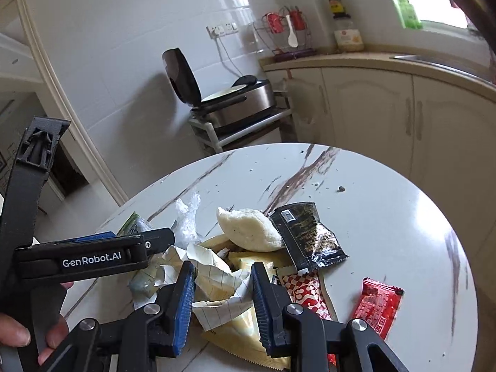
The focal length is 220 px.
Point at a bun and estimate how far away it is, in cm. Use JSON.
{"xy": [248, 230], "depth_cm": 17.9}
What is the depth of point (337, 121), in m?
0.792
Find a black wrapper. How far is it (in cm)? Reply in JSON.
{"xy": [311, 237], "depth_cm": 17.0}
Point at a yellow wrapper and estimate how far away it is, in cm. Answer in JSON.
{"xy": [248, 335], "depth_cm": 12.8}
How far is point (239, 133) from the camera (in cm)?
84.0
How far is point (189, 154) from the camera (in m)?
1.117
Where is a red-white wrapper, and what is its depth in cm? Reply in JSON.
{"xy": [308, 290], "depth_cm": 14.6}
